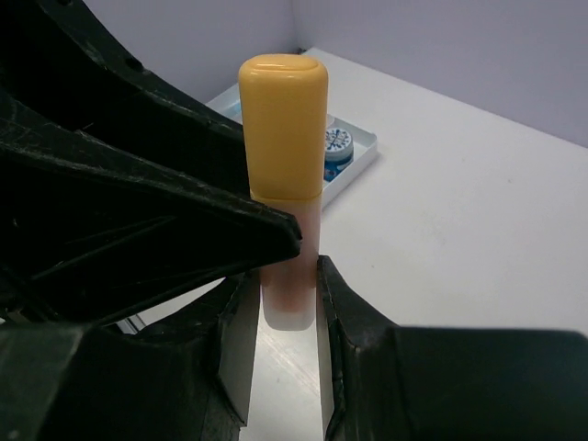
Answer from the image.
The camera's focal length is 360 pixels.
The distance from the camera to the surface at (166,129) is 13.2 centimeters.
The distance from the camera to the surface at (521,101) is 64.2 centimeters.
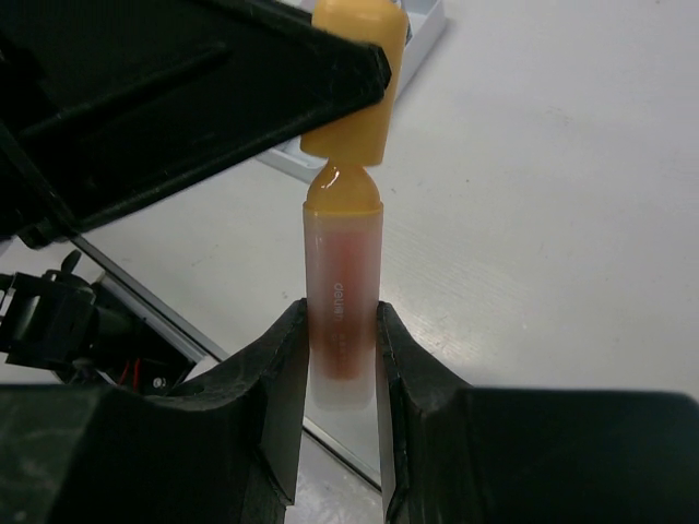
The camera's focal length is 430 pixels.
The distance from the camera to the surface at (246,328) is 45.1 centimeters.
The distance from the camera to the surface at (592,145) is 40.7 centimeters.
